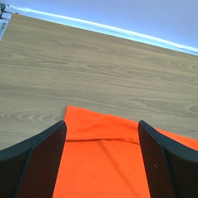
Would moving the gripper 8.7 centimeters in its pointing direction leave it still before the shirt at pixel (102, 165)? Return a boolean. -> False
